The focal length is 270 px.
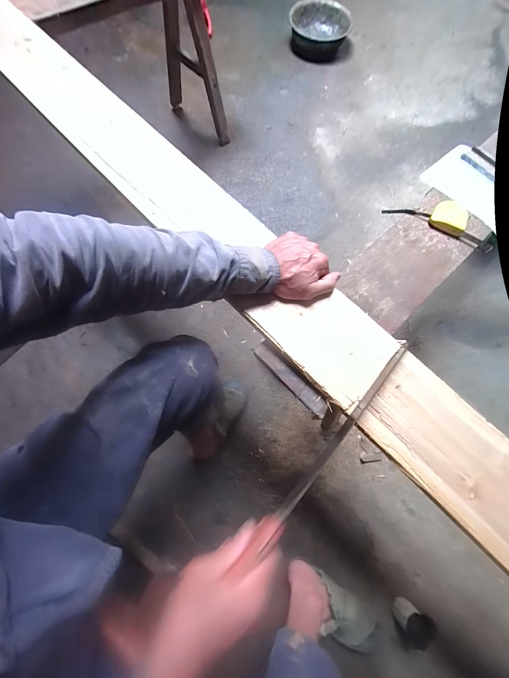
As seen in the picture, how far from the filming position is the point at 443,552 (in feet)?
2.40

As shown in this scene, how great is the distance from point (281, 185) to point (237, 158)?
0.22 meters

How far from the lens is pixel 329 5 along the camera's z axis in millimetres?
1505

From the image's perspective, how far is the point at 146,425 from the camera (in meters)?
0.37

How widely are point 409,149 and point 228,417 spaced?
1434mm

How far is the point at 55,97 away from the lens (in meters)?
0.61

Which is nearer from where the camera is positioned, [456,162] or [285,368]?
[285,368]

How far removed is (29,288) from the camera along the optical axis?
0.732 feet

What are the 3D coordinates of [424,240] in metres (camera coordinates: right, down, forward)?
(0.310, -0.180, 0.498)

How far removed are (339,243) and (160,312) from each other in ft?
2.43

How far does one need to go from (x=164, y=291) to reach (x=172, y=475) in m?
0.64

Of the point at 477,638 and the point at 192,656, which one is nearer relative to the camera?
the point at 192,656

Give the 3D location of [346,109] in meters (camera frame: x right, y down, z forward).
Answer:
(0.458, -1.151, 1.368)

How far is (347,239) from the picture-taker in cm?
110.4

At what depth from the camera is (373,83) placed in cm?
142.7

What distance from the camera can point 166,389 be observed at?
37.0cm

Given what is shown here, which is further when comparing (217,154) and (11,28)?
(217,154)

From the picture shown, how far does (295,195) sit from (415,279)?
33.56 inches

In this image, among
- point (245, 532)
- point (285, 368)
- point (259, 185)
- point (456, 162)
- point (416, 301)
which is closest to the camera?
point (245, 532)

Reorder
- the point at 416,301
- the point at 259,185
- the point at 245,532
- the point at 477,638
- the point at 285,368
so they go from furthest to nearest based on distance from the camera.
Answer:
1. the point at 259,185
2. the point at 477,638
3. the point at 416,301
4. the point at 285,368
5. the point at 245,532

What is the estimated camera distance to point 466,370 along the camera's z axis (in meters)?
0.90

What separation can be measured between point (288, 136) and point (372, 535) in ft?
5.16

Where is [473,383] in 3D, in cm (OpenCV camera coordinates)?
(70.4, 14.5, 88.0)
